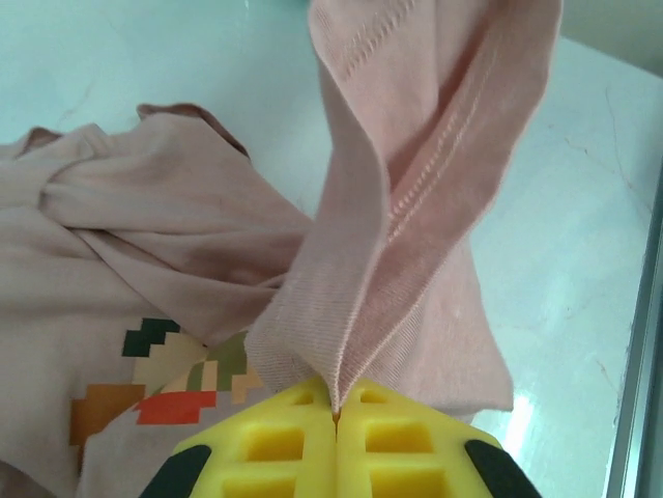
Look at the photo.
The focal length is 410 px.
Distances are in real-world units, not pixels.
Quick check: how far is the spot at pixel [104, 160] from the spot at pixel [368, 215]? Use a full sentence. Answer: The spot at pixel [368, 215] lies at a distance from the spot at pixel [104, 160] of about 22.3 centimetres.
Tell me how far into the scene the spot at pixel [578, 382] sits, measured from the camera. Use a full sentence. Answer: Measured from the camera, the spot at pixel [578, 382] is 27.1 centimetres away.
What distance separates the spot at pixel [515, 206] from the camera? Use a full sentence. Answer: Along the camera's viewing axis, the spot at pixel [515, 206] is 34.5 centimetres out.
How far from the camera would you say the spot at pixel [368, 215] is? Use a full sentence. Answer: The distance from the camera to the spot at pixel [368, 215] is 8.8 centimetres.
Say the depth of the spot at pixel [314, 305]. Use a full sentence. Answer: The spot at pixel [314, 305] lies at roughly 8.6 centimetres from the camera.
